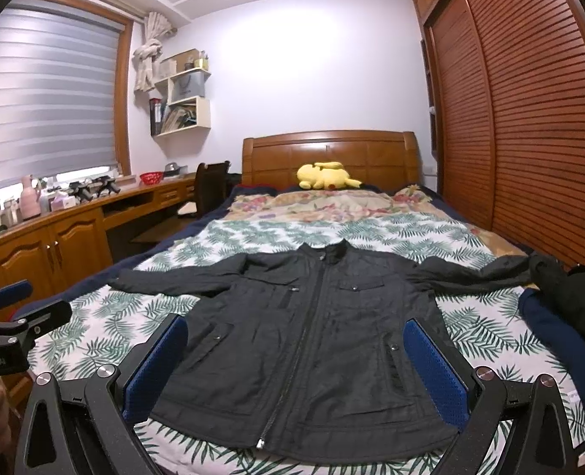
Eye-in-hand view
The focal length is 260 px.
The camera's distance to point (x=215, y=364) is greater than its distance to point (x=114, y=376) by 30.0 centimetres.
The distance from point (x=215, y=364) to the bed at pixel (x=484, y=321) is 51.0 centimetres.
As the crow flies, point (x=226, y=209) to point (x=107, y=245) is 82.0 centimetres.
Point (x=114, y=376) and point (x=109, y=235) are 160.5 centimetres apart.
